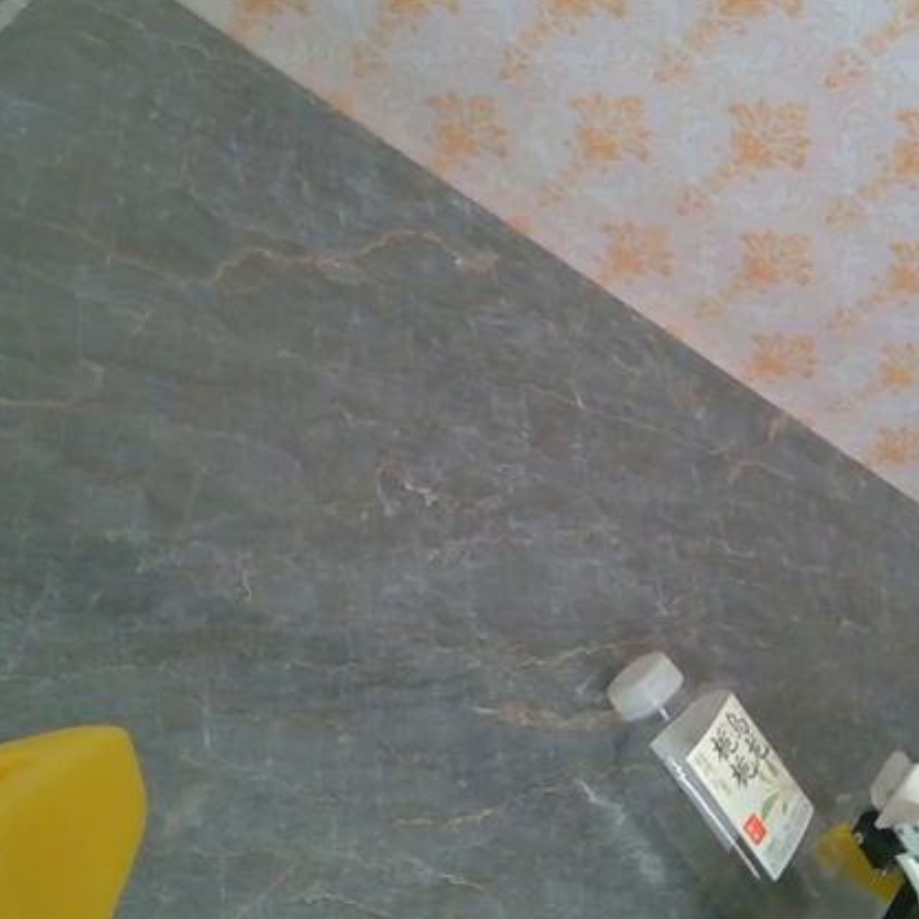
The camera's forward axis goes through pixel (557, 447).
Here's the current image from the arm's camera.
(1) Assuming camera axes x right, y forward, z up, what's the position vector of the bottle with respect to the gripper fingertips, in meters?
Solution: (0.095, 0.356, -0.160)
